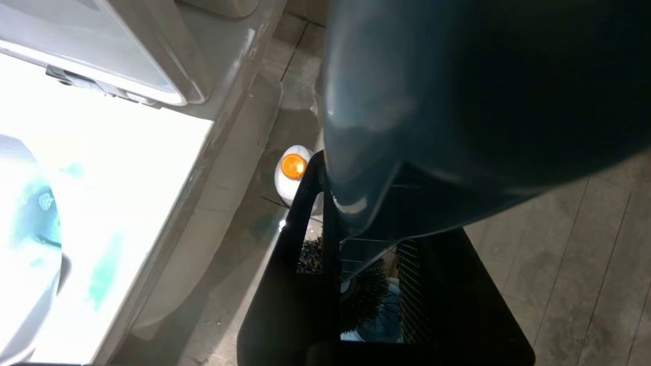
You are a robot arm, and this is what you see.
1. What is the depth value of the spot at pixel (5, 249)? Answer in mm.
About 479 mm.
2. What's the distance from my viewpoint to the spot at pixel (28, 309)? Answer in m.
Close to 0.471 m.
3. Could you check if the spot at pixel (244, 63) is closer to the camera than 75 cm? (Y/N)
Y
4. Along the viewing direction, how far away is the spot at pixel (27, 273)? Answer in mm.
Roughly 488 mm from the viewpoint.
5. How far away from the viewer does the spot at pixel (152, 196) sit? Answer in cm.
Roughly 32.1 cm from the viewpoint.
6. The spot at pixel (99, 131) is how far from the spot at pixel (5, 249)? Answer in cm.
Approximately 28.7 cm.
